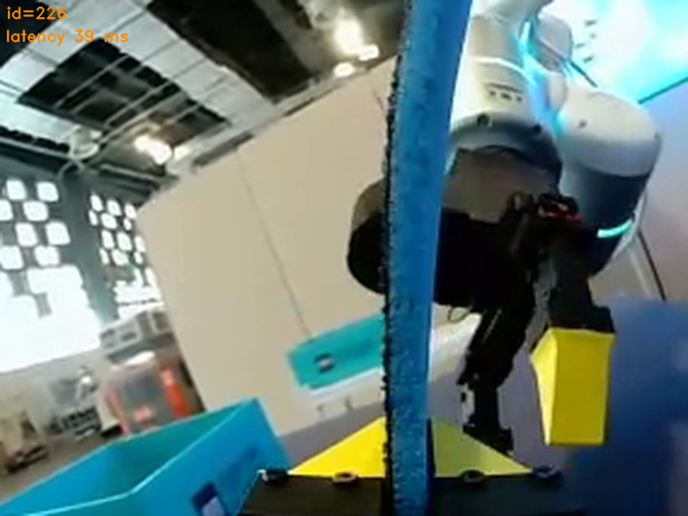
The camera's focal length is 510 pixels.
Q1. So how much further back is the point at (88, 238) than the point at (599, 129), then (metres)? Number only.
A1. 7.66

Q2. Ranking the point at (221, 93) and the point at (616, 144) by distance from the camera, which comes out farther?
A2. point at (221, 93)

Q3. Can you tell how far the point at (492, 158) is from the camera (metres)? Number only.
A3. 0.29

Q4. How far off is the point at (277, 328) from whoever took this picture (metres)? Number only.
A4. 2.55

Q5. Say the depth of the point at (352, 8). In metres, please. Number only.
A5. 7.10

